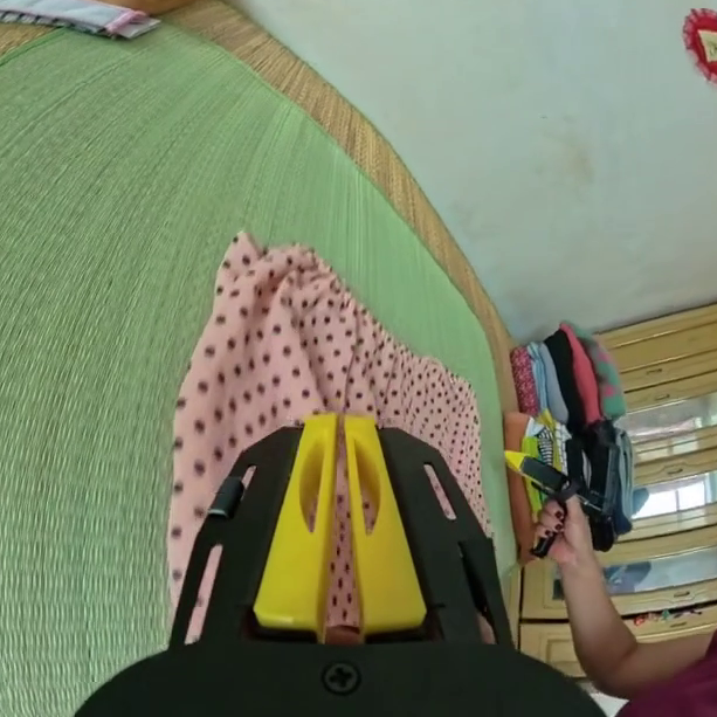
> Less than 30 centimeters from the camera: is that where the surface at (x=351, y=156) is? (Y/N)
N
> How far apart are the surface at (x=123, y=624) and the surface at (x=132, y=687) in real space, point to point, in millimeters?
It's about 134 millimeters.
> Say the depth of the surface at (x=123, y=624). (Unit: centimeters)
10.3 centimeters or so.
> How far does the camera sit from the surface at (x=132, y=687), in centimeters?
It's roughly 2.8 centimeters from the lens.
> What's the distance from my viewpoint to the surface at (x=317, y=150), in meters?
About 0.466 meters.
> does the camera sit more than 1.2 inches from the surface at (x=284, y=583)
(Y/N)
Y
